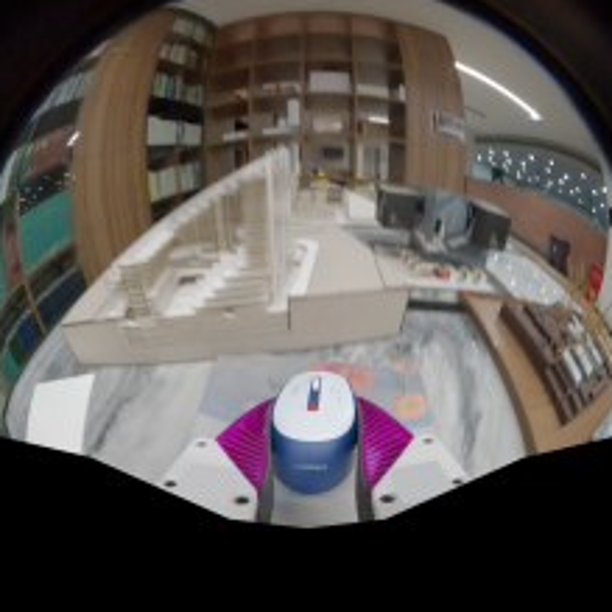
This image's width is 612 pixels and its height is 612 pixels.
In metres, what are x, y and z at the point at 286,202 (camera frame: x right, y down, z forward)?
(-0.025, -0.131, 0.291)

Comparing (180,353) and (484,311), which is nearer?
(180,353)

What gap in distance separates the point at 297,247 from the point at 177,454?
0.379 meters

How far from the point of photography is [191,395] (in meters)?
0.260

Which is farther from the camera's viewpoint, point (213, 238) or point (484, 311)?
point (484, 311)

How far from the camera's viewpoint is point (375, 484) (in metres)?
0.069

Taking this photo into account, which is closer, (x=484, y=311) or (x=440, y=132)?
(x=484, y=311)

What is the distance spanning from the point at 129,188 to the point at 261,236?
1.687 metres

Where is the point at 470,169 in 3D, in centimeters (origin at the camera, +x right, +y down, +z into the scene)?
(456.1, -380.9, 474.8)

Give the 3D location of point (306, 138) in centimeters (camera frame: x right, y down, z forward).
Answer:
(-0.4, -177.7, 214.7)

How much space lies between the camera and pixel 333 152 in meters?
5.101

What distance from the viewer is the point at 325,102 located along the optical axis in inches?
79.86

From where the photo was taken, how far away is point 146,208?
144.1 cm

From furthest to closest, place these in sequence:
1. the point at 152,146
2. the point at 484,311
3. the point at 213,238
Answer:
1. the point at 152,146
2. the point at 484,311
3. the point at 213,238

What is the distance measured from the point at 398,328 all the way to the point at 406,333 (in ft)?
0.095

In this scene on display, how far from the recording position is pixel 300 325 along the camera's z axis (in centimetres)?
31.1

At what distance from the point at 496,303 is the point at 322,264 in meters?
0.408

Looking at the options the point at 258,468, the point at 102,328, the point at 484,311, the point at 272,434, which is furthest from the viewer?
the point at 484,311

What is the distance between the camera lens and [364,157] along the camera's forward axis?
490.0 cm

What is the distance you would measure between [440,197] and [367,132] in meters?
2.503

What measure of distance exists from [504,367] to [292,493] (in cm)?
32.8

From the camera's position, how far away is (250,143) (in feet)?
6.688

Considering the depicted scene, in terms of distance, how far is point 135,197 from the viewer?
1.284m
